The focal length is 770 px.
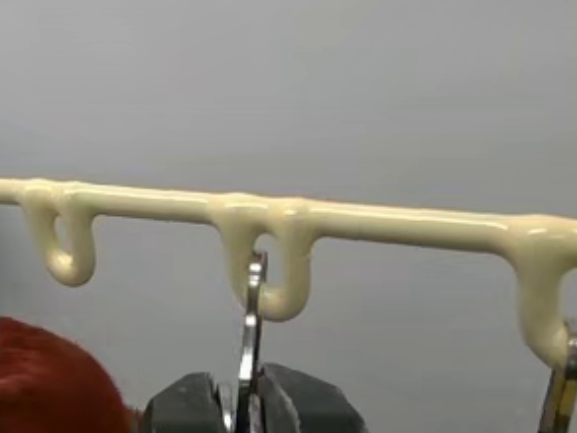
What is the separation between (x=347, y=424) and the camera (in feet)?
0.27

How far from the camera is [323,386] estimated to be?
0.300 ft

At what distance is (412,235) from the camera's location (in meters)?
0.11

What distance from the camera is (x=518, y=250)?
105 millimetres
